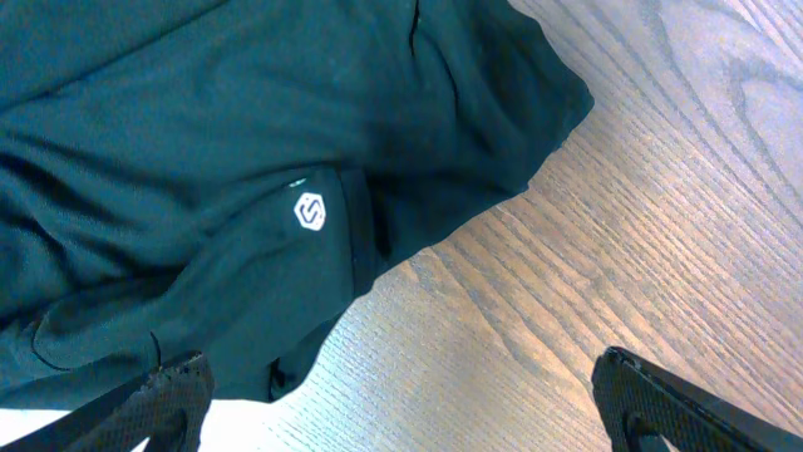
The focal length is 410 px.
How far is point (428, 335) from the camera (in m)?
0.251
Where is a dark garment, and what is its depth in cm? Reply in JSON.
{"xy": [210, 117], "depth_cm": 23.3}
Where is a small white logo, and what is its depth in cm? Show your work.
Pixel: (310, 209)
Edges: (309, 193), (309, 229)
Size in pixels = 229 - 193 = 36 px
Physical size ≈ 1.8 cm
Distance = focal length × physical size / size in pixels = 410 × 1.8 / 36 = 20.5 cm
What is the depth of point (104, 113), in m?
0.224
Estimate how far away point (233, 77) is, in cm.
23.5
